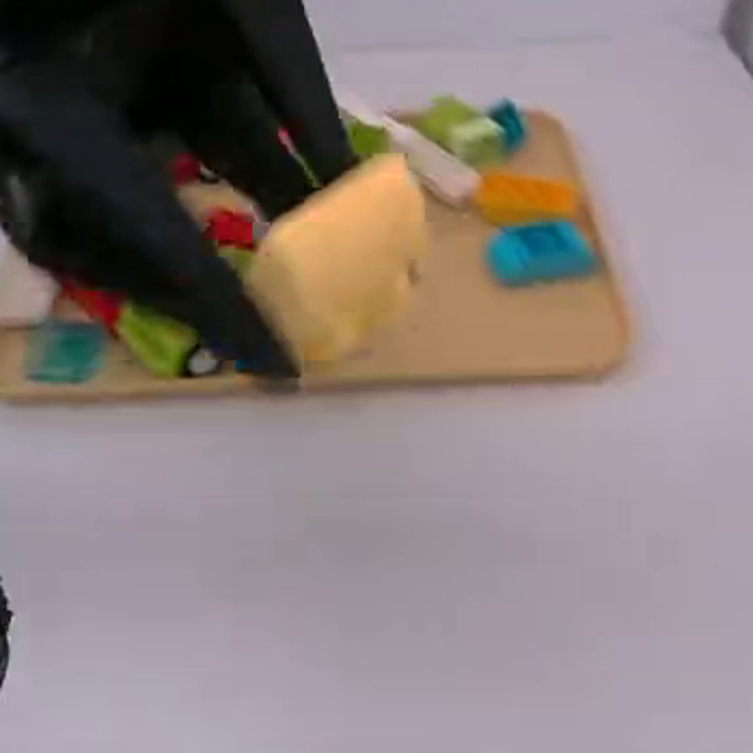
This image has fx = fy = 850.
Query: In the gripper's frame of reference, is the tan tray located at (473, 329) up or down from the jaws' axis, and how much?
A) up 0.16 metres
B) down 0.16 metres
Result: B
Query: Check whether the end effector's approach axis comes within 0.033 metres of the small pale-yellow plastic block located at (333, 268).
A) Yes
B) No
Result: A
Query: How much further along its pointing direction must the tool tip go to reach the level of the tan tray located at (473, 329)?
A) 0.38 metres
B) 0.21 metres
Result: A
